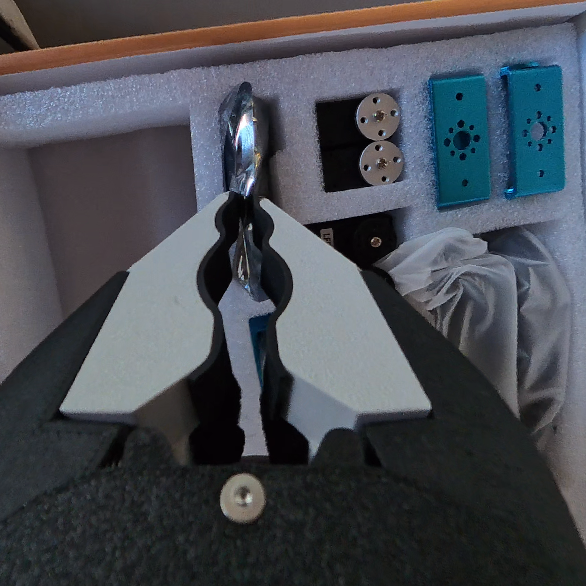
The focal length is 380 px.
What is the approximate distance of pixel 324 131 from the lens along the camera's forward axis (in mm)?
165

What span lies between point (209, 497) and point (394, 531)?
0.024 m

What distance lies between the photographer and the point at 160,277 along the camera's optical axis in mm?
90

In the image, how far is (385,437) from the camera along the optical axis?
67 millimetres

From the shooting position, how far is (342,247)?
181 mm

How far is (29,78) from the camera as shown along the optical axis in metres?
0.124

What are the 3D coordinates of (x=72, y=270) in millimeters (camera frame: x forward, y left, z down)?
(217, 137, -16)

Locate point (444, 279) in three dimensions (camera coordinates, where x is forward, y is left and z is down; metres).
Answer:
(0.183, -0.067, -0.009)

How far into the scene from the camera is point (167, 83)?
0.469ft

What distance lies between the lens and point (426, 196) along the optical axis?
178 mm

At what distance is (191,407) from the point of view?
7.2cm

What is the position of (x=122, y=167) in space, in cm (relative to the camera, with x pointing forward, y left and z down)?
(20.8, 10.4, -7.8)

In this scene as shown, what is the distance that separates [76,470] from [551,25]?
0.780ft

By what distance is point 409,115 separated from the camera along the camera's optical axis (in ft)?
0.546
